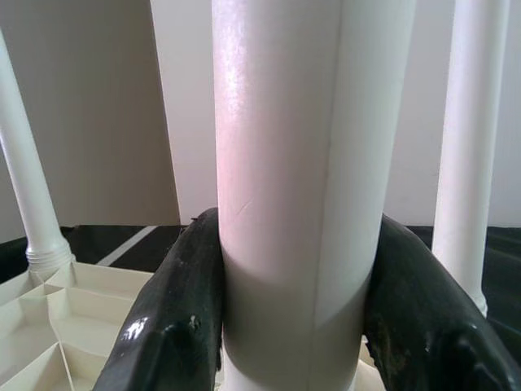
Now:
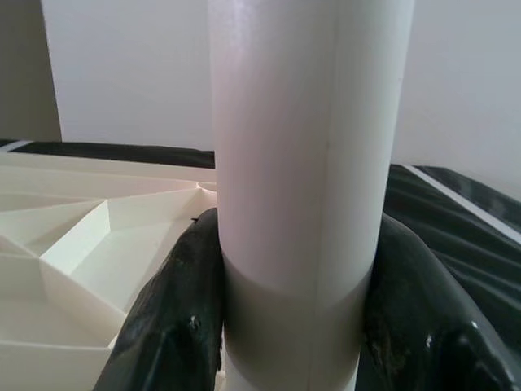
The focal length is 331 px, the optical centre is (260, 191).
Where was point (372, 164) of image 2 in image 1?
on the gripper
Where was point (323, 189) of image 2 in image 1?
moved
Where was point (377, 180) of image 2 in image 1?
on the gripper
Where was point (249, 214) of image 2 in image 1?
moved
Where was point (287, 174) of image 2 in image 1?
moved
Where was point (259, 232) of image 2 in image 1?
moved
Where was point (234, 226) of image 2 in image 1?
moved
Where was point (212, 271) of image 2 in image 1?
on the gripper
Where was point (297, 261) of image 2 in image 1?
moved
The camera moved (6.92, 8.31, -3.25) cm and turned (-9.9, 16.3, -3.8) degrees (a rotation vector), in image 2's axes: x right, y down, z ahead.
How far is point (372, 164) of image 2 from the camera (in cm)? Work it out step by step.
In image 1: it moves with the camera, so can't triangulate
Estimated depth ≈ 5.9 cm
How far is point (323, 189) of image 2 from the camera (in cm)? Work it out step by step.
In image 1: it moved, so can't triangulate
Estimated depth ≈ 5.7 cm
